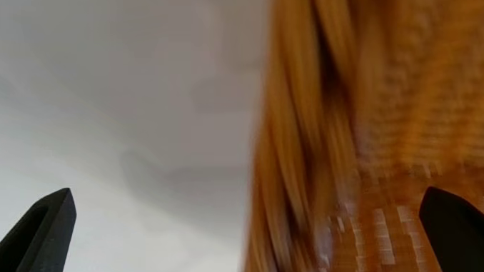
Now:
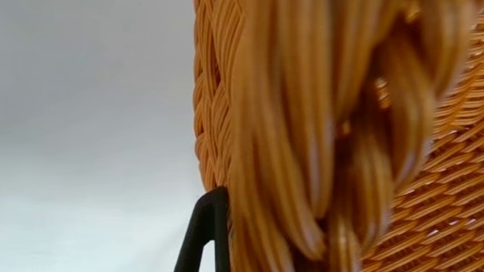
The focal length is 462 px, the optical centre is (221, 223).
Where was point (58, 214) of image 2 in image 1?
[101, 225]
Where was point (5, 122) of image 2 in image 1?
[87, 83]
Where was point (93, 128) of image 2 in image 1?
[212, 139]
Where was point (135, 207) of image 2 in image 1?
[204, 248]
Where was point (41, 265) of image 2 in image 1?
hidden
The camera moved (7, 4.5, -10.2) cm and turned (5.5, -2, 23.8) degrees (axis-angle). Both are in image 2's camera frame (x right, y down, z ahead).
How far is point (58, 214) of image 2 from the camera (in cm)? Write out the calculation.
Match in image 1: (101, 225)
Lens distortion: small
With the camera's turn undone = (101, 225) rotated by (-5.5, 2, -23.8) degrees = (137, 313)
Disparity in y = 313 - 214 = 99 px
Pixels from centre = 313 - 223 = 90 px
Depth = (focal length * move down - pixels from centre * move ahead) / disparity = (462 * 4.5 - 90 * (-10.2)) / 99 = (2079 - (-918)) / 99 = 2997 / 99 = 30.3 cm
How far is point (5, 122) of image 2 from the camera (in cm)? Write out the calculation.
Match in image 1: (87, 83)
Lens distortion: small
With the camera's turn undone = (87, 83) rotated by (-5.5, 2, -23.8) degrees = (71, 190)
Disparity in y = 190 - 122 = 68 px
Pixels from centre = 190 - 223 = -33 px
Depth = (focal length * move down - pixels from centre * move ahead) / disparity = (462 * 4.5 - (-33) * (-10.2)) / 68 = (2079 - 336.6) / 68 = 1742.4 / 68 = 25.6 cm
